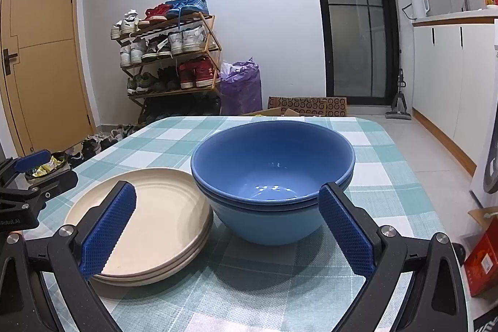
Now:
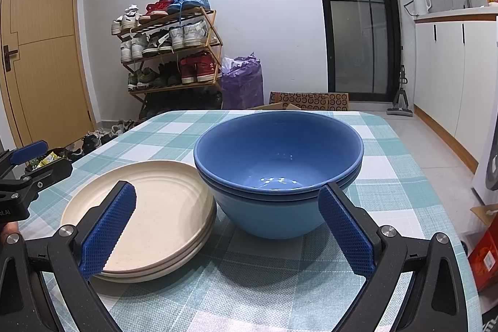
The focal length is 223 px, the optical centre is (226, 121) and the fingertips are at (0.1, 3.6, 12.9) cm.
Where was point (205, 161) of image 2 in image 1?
[202, 172]
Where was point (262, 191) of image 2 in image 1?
[257, 202]
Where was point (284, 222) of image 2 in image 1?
[277, 230]
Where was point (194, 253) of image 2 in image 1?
[191, 258]
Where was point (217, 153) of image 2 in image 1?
[214, 162]
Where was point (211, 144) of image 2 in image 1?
[208, 153]
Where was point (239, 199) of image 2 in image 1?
[234, 209]
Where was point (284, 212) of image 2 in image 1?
[277, 221]
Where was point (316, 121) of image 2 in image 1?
[310, 131]
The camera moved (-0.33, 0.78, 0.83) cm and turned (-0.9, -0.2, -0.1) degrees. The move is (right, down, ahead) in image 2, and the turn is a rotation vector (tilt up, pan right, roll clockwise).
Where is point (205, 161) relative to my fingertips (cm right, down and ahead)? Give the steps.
Same point in image 1: (202, 172)
Lens distortion: small
Corrected for the turn = (202, 172) rotated by (0.9, 0.2, 0.1) degrees = (203, 168)
Parallax in y = 168 - 161 = 7 px, too small to triangulate
Depth by eye ≈ 22.5 cm
Right of the camera = (x - centre x) × depth / focal length = (205 - 226) × 22.5 / 223 = -2.1 cm
Down from the camera = (y - centre y) × depth / focal length = (161 - 121) × 22.5 / 223 = 4.0 cm
Offset = (right, down, depth) - fingertips = (-2.1, 4.0, 22.5) - (0.1, 3.6, 12.9) = (-2.2, 0.4, 9.6) cm
Is that point where the fingertips would close? no
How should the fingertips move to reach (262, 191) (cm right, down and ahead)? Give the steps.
Same point in image 1: (257, 202)
Lens distortion: small
Corrected for the turn = (257, 202) rotated by (0.9, 0.2, 0.1) degrees = (257, 198)
Parallax in y = 198 - 191 = 7 px, too small to triangulate
Depth by eye ≈ 14.3 cm
Right of the camera ≈ 2.4 cm
Down from the camera ≈ 4.7 cm
Offset = (right, down, depth) - fingertips = (2.4, 4.7, 14.3) - (0.1, 3.6, 12.9) = (2.3, 1.1, 1.4) cm
Is that point where the fingertips would close? maybe
